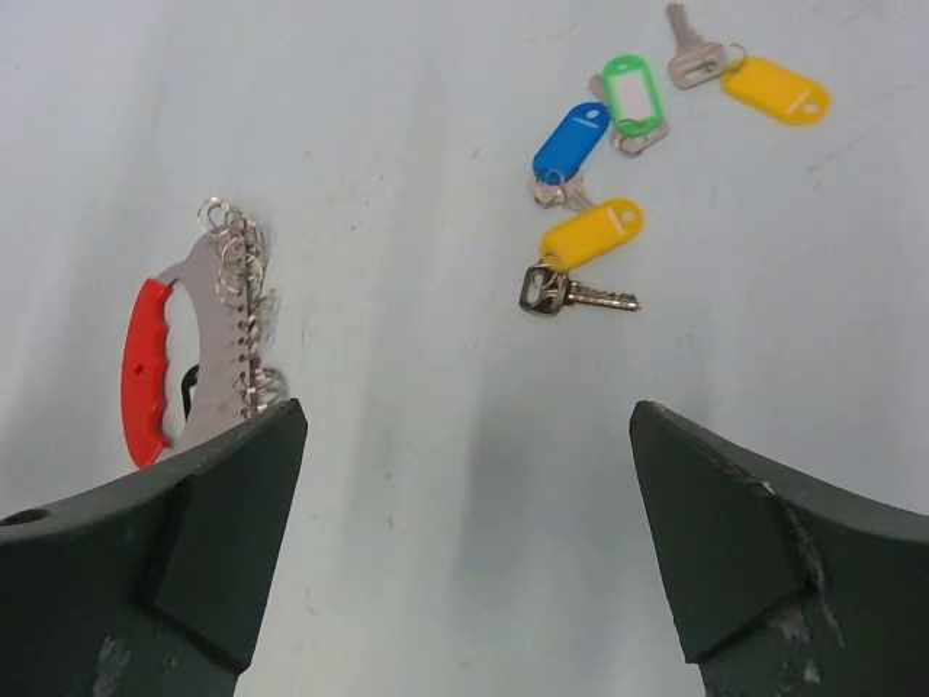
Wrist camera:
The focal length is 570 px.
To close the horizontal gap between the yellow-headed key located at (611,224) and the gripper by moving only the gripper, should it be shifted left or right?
right
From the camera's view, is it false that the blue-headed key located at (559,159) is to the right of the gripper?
no
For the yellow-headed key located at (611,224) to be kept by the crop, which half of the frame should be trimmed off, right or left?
left
